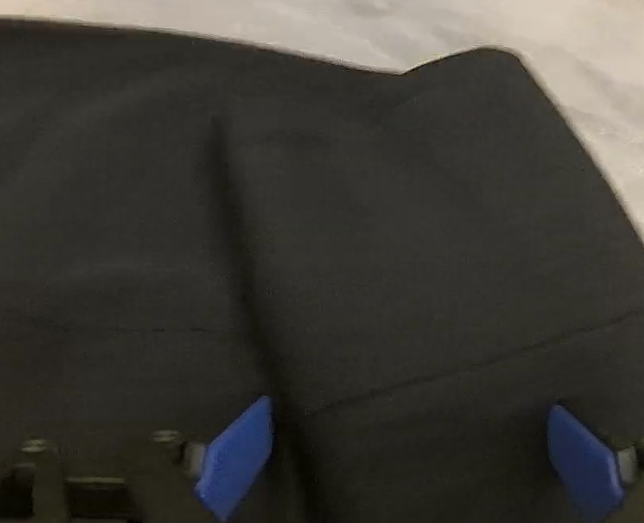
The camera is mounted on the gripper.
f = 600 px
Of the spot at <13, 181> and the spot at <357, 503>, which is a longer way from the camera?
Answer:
The spot at <13, 181>
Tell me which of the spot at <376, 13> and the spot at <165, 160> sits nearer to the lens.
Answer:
The spot at <165, 160>
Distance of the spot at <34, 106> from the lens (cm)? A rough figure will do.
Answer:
17 centimetres
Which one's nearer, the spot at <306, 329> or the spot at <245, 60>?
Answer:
The spot at <306, 329>
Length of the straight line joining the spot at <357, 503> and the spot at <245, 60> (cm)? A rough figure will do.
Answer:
17 centimetres
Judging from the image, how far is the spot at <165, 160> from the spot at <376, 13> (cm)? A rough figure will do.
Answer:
16 centimetres
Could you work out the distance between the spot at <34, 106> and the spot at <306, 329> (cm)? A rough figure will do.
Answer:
12 centimetres
